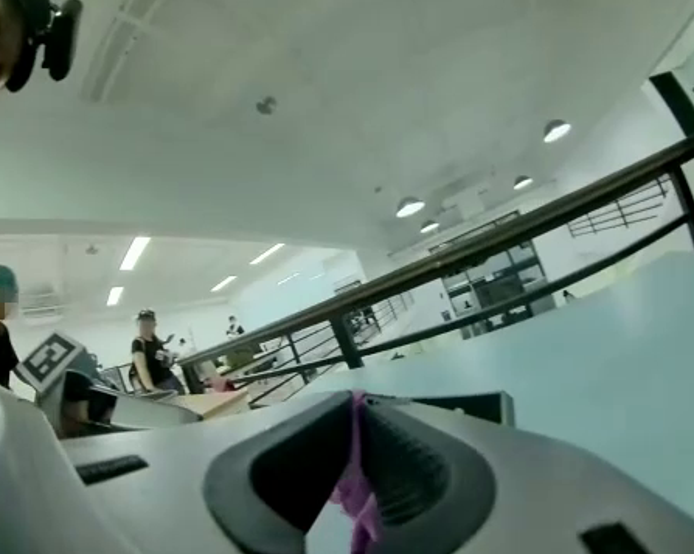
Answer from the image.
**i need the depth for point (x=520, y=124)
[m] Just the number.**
3.51

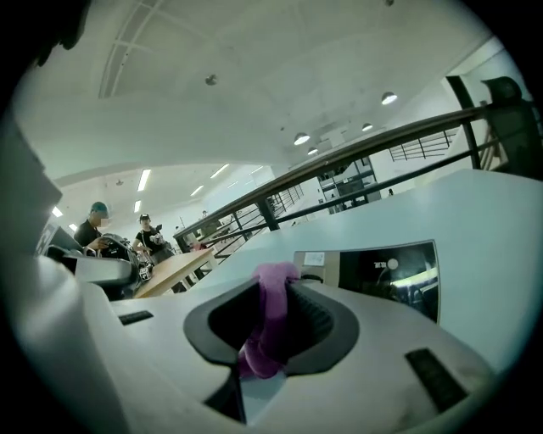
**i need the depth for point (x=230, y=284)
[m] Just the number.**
0.32

